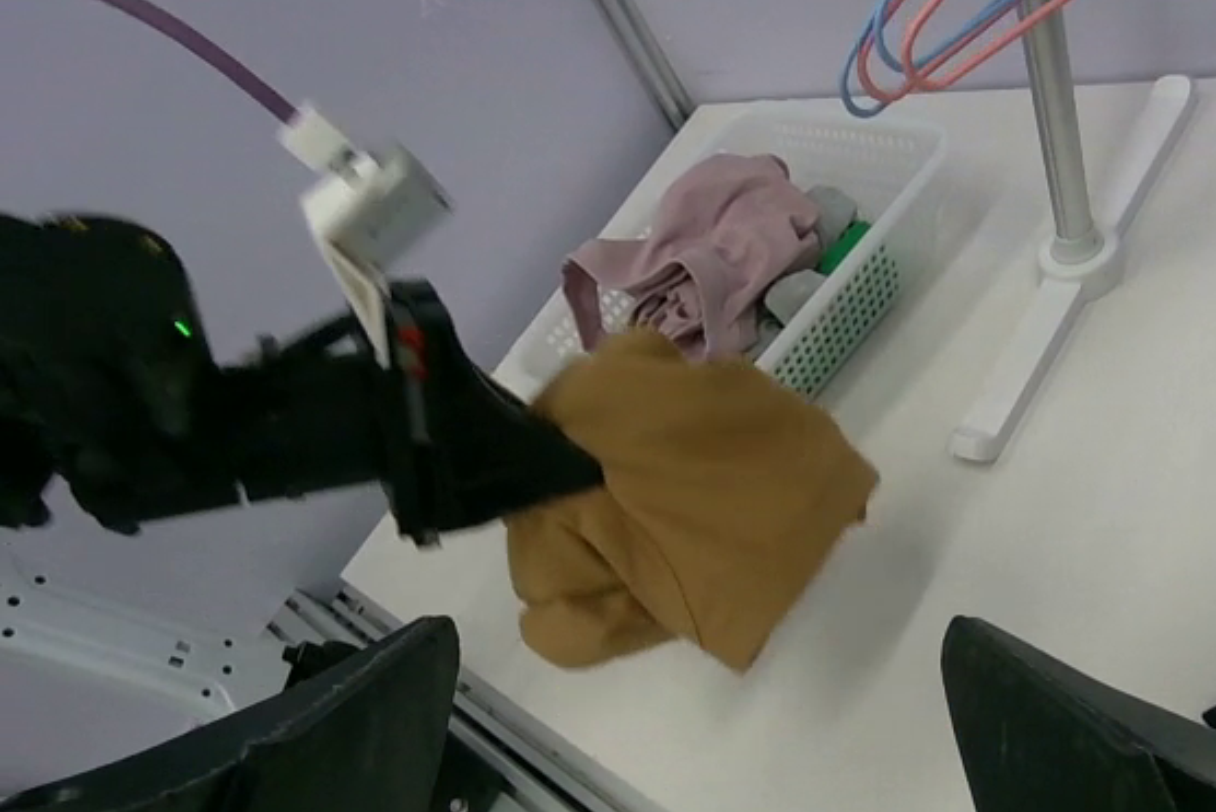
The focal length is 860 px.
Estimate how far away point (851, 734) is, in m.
0.534
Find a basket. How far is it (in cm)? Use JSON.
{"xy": [882, 160], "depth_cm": 69.8}
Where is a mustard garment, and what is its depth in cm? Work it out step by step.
Location: (731, 489)
Endpoints: (547, 660), (763, 373)
Span in pixels = √((763 - 547)² + (660 - 373)²) = 359 px
Real span ≈ 18.1 cm
Depth = focal length · real span / span in pixels = 860 · 18.1 / 359 = 43.4 cm
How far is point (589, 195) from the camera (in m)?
1.034
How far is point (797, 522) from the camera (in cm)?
42.7
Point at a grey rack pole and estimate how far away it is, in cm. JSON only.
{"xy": [1046, 44], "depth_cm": 48.9}
